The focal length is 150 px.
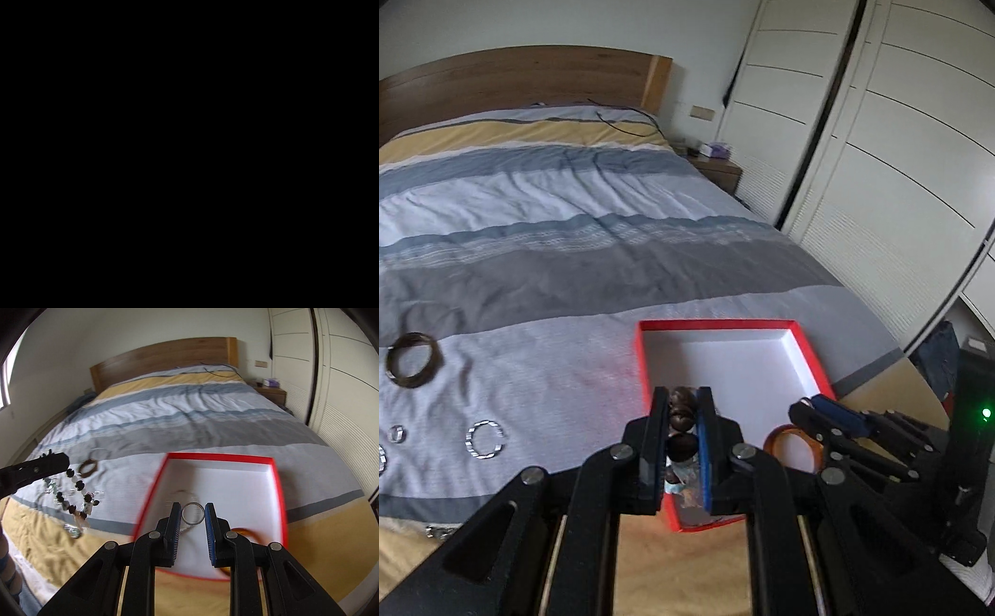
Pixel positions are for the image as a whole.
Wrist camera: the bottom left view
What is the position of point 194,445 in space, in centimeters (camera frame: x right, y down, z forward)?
(0.2, -5.7, 35.3)

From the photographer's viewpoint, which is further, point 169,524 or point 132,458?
point 132,458

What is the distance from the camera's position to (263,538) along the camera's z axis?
178 mm

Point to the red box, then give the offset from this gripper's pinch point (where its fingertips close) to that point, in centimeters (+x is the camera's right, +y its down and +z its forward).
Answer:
(260, 485), offset (12.2, -0.7, 11.5)

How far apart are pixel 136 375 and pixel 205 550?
185.8cm

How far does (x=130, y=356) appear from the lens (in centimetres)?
121.7

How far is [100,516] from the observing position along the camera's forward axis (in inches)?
9.23

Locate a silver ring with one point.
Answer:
(193,512)

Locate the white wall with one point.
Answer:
[99,336]

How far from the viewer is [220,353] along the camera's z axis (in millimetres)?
1235

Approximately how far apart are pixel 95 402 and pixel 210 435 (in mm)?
1422

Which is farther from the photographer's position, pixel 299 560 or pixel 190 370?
pixel 190 370

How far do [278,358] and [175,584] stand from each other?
201.8 centimetres

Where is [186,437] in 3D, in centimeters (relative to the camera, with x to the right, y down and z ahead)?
(-1.7, -8.5, 38.5)

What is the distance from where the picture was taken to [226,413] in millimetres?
501

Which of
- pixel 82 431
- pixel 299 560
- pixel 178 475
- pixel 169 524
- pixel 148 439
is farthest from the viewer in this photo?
pixel 82 431

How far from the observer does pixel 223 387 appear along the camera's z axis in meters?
0.880

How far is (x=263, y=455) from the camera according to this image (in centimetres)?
29.8

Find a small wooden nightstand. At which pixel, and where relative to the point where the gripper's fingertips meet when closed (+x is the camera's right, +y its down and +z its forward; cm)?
(272,393), offset (84.4, -84.3, 110.9)

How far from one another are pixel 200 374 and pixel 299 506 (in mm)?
1314

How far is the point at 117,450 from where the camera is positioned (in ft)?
1.290

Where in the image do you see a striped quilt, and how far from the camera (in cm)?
(180, 419), 48.9 cm
